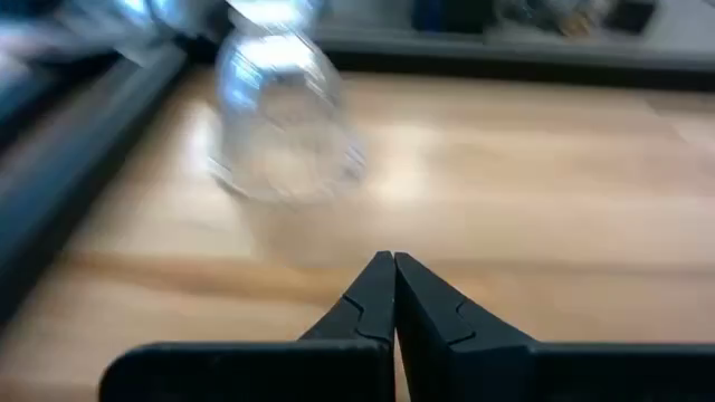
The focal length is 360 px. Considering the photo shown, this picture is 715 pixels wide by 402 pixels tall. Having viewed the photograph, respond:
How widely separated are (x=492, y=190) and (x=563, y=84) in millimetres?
123

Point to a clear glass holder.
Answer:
(283, 112)

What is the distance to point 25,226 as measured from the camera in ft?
0.386

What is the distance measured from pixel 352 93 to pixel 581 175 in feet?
0.429

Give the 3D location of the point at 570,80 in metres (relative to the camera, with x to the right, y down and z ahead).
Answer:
(0.135, -0.080, 0.231)

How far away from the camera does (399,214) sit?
6.01 inches

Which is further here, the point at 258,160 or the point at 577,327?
the point at 258,160

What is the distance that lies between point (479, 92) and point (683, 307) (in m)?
0.150

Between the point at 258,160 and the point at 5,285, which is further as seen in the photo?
the point at 258,160

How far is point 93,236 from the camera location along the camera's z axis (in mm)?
138

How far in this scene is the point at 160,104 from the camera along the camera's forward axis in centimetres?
18.8

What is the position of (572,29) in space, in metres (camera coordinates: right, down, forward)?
(1.541, -1.278, 2.605)

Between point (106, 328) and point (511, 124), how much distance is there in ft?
0.673

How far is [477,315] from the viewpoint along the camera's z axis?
67 mm

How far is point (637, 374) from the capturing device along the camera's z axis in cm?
3.6

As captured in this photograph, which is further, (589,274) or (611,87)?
(611,87)

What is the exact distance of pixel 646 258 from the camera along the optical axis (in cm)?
14.1

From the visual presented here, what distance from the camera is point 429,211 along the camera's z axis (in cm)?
15.5
